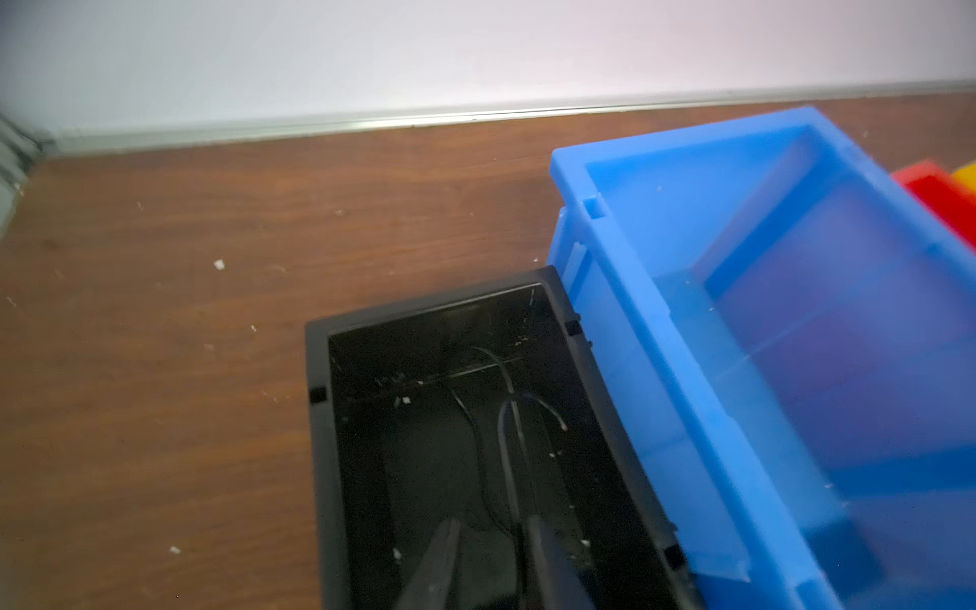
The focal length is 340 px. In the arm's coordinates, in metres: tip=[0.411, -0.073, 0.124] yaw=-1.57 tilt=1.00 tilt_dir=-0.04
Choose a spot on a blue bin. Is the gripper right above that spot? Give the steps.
Blue bin: at (770, 288)
Spot straight below the gripper: (477, 535)
Offset right in the image ≈ 0.183 m
Offset up in the image ≈ 0.126 m
Image right, in the arm's axes = (cos(yaw), sin(yaw)) = (cos(-1.57), sin(-1.57)) = (0.001, -1.000)
Image up, in the arm's axes = (-sin(yaw), cos(yaw)) = (1.000, 0.001)
Move = offset right · image right + offset up · image up = 0.183 · (0.001, -1.000) + 0.126 · (1.000, 0.001) = (0.126, -0.183) m
Target = tip + move = (0.411, -0.073) + (0.126, -0.183) = (0.537, -0.256) m
Distance to move = √(0.126² + (-0.183)²) = 0.222 m
Lined up (within 0.02 m)? 0.222 ≥ 0.02, so no
